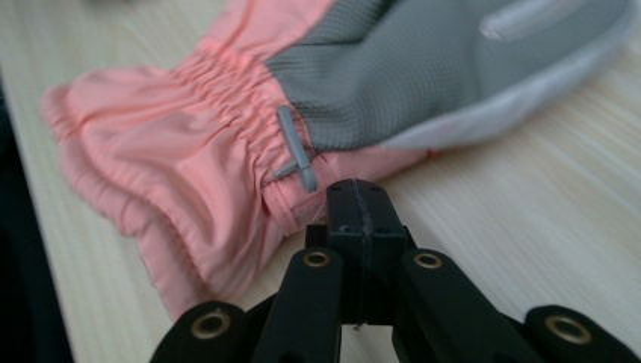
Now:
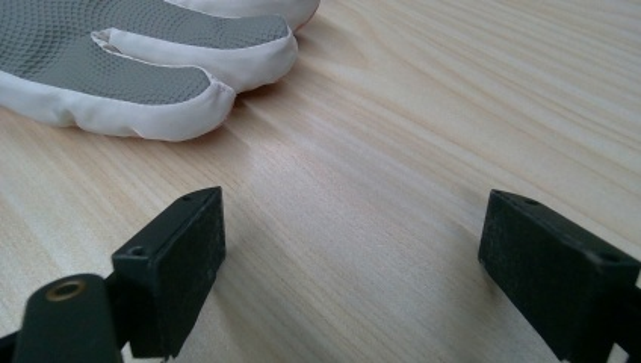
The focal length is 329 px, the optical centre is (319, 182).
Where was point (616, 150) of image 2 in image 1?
out of view
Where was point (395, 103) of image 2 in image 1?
out of view
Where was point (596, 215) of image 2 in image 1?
out of view
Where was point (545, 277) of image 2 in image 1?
on the gripper
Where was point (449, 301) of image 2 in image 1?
out of view
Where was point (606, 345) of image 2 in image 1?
on the gripper
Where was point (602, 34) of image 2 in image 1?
out of view
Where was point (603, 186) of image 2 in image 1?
out of view
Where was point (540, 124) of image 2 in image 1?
out of view
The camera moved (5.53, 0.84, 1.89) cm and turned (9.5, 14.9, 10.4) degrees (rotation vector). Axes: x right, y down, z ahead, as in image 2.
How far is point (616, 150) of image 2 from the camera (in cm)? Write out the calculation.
In image 1: out of view, so can't triangulate
Depth ≈ 12.0 cm
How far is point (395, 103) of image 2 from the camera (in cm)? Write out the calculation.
In image 1: out of view, so can't triangulate
Depth ≈ 13.1 cm
